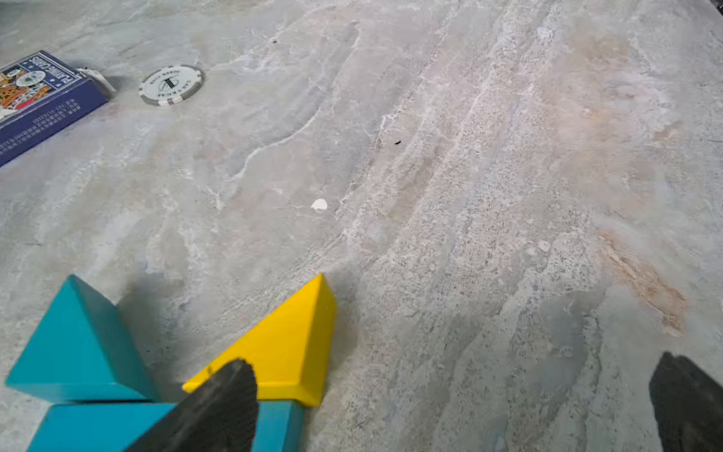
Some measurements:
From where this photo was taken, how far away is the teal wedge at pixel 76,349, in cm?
Approximately 17.4 cm.
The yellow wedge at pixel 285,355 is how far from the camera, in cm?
Approximately 16.1 cm.
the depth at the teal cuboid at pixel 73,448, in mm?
Approximately 165 mm.
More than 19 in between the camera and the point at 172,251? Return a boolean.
False
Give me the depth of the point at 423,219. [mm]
Approximately 209 mm.
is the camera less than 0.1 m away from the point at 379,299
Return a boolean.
False
